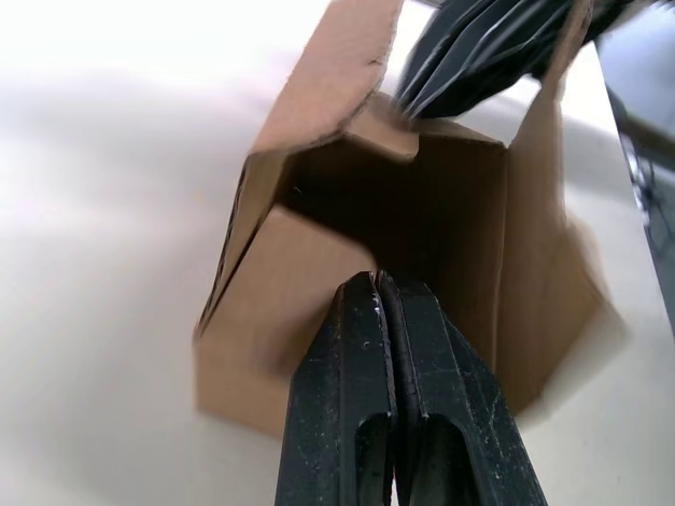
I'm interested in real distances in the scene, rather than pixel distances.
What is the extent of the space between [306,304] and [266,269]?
0.46 inches

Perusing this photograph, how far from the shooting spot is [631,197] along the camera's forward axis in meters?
0.31

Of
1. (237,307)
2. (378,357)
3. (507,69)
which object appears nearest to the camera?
(378,357)

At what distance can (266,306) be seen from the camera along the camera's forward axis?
0.299ft

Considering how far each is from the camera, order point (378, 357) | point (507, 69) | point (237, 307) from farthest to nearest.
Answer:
point (507, 69) → point (237, 307) → point (378, 357)

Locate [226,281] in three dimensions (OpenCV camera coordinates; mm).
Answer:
(-24, 6, 92)

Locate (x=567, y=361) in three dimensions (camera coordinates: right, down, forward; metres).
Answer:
(0.039, 0.018, 0.071)

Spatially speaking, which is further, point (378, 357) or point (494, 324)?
point (494, 324)

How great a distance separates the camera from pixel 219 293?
0.298 ft

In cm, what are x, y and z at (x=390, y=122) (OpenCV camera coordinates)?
(1.5, -3.8, 12.3)

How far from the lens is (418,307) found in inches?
2.81

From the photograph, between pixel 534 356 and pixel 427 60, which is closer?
pixel 534 356

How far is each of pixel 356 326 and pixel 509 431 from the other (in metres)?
0.03

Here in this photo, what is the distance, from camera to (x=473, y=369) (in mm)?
64

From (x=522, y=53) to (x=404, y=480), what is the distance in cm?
11.9

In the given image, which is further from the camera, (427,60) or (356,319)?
(427,60)

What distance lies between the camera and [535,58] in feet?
0.42

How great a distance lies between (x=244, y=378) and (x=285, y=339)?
2.0 cm

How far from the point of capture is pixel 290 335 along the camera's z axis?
89mm

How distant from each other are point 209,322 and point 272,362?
1.6 cm

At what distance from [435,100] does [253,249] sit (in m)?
0.07

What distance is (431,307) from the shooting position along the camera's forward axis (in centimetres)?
7.1

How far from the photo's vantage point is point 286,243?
9.7 cm
